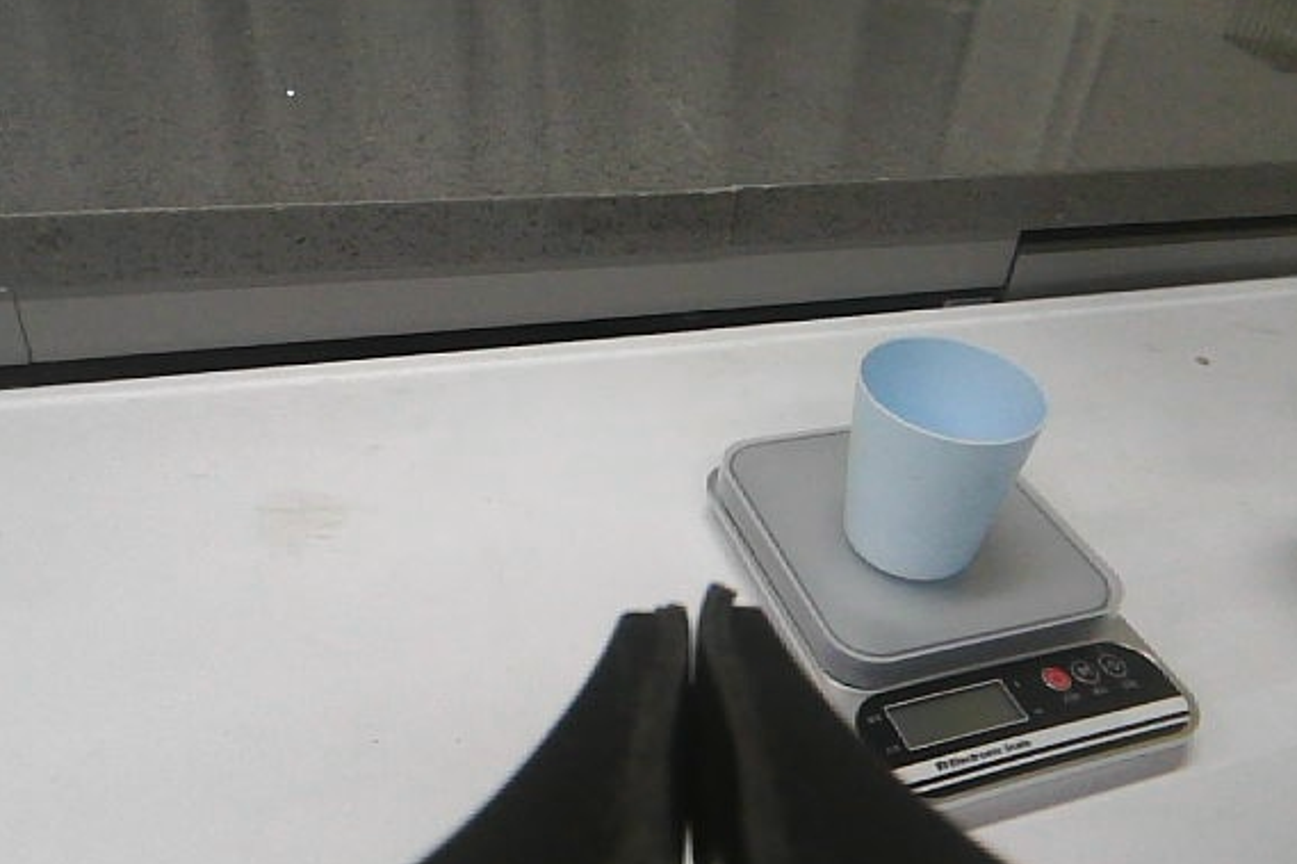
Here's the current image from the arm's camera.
Does moving the cup to the image centre require increasing its x-coordinate? Answer: no
Measured horizontally, which side edge of the photo is a longer distance from the scale at pixel (999, 685): left or right? Answer: left
